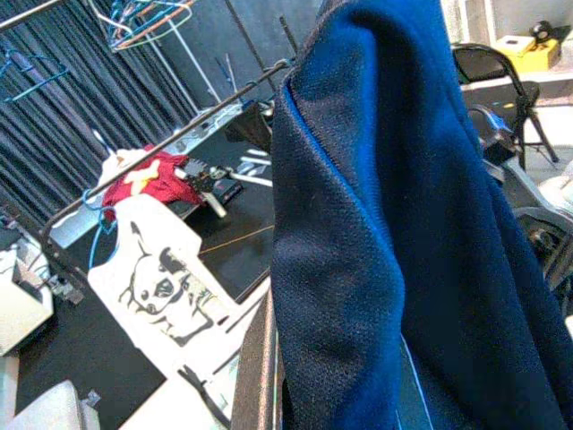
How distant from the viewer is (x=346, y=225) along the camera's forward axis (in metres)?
0.061

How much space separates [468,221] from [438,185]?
1.1 cm

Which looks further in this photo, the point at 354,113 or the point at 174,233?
the point at 174,233

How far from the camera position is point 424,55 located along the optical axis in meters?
0.069

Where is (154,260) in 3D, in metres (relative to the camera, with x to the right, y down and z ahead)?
(-0.370, 0.129, 0.998)

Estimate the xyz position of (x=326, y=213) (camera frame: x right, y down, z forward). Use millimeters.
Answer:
(7, 0, 64)

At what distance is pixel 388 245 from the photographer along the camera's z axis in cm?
6.1

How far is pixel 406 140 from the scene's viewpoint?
7.4 centimetres

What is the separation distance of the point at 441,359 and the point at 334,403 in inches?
1.54

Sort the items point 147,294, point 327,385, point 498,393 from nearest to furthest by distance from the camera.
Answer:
1. point 327,385
2. point 498,393
3. point 147,294

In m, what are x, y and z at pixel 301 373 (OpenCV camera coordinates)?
(0.002, 0.028, 0.063)

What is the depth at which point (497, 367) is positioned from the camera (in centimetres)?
8.4

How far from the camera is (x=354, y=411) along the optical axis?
0.060 m

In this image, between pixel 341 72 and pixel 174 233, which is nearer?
pixel 341 72

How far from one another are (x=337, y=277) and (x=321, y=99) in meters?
0.032

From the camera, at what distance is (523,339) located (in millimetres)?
82

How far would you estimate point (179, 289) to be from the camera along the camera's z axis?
104.3cm

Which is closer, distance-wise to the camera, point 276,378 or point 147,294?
point 276,378

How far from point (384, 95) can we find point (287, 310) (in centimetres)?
4.6

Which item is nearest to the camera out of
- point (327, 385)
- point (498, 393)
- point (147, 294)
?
point (327, 385)

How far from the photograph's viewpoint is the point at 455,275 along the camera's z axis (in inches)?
3.24

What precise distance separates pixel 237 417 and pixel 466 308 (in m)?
0.056
